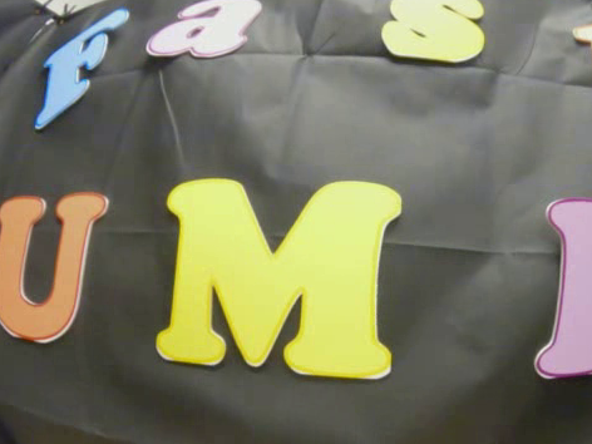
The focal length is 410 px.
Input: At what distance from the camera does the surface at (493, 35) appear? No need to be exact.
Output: 795 mm
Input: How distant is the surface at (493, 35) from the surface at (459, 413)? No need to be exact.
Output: 926 mm
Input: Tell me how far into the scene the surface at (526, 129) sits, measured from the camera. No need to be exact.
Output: 683 mm
